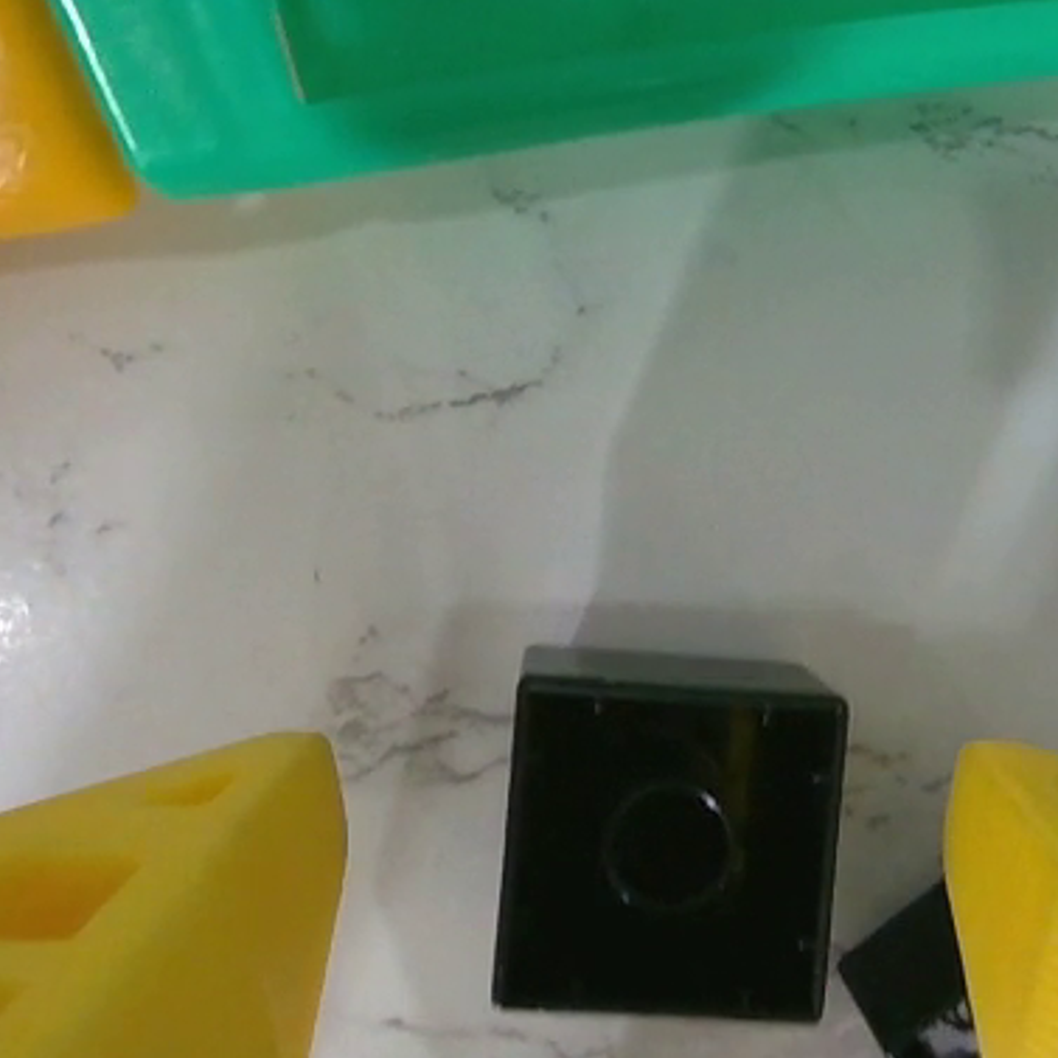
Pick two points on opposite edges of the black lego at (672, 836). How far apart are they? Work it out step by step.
Physical size ~ 3.1 cm
Opposite edges: (508, 824), (835, 849)
Apparent size = sqrt((835 - 508)**2 + (849 - 824)**2) = 328 px
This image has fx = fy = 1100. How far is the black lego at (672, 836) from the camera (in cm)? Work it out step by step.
Distance from the camera = focal length * physical size / apparent size = 1100 * 3.1 / 328 = 10.4 cm
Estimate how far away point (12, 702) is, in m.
0.122
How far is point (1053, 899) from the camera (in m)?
0.073
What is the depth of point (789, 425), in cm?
12.9
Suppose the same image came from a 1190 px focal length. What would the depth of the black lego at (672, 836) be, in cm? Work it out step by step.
Distance from the camera = focal length * physical size / apparent size = 1190 * 3.1 / 328 = 11.2 cm
